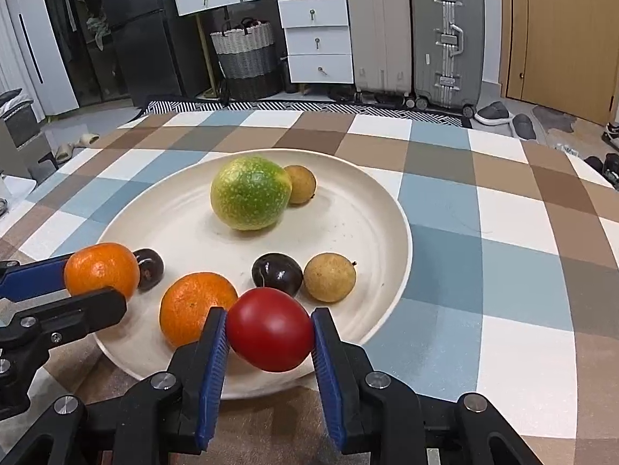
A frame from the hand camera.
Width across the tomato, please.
About 3 cm.

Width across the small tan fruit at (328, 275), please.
About 3 cm.

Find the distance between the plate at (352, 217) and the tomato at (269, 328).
About 13 cm.

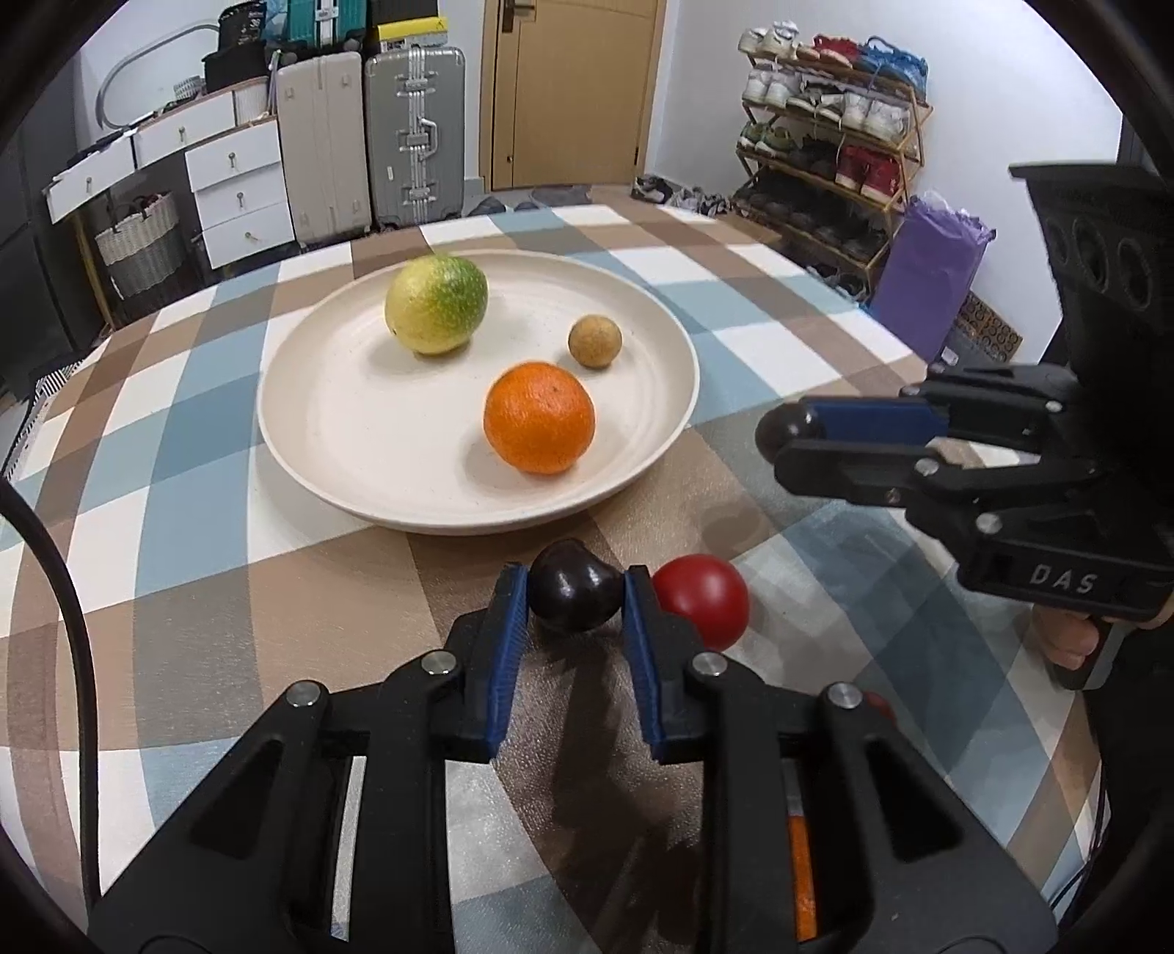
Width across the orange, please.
About 4 cm.

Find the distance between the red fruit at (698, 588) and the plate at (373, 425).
About 15 cm.

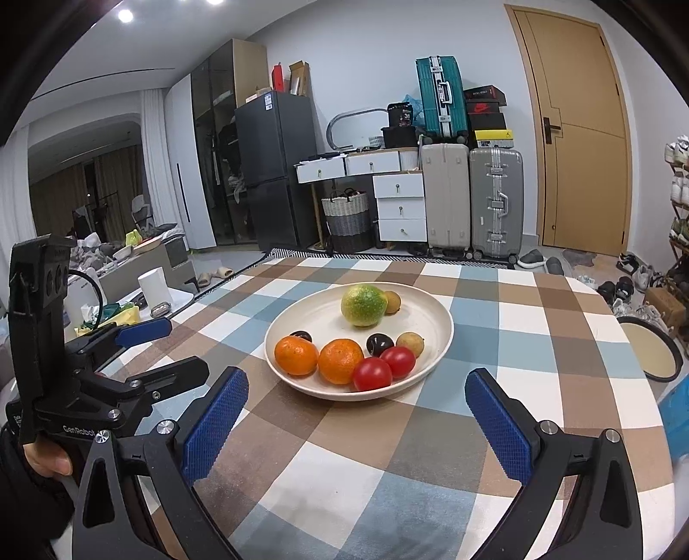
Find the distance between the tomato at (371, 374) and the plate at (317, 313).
About 16 cm.

